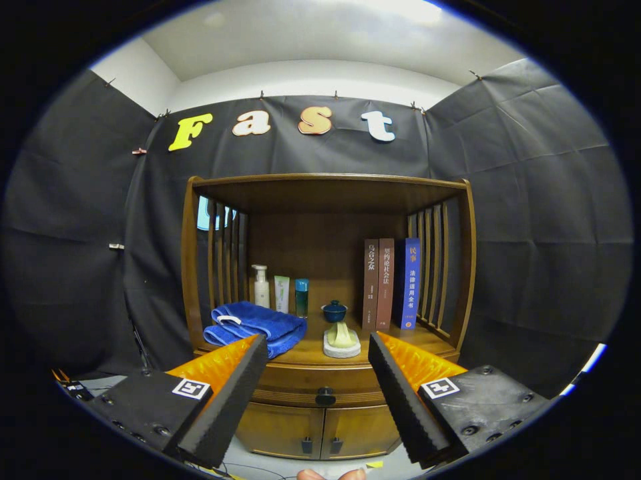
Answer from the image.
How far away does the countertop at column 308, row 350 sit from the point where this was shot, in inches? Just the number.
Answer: 15.6
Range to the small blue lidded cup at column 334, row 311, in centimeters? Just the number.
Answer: 56.0
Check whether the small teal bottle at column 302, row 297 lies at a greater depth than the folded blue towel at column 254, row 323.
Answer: Yes.
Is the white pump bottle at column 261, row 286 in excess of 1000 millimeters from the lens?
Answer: No.
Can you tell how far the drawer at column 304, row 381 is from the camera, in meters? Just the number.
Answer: 0.324
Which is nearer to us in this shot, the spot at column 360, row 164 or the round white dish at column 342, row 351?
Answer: round white dish at column 342, row 351
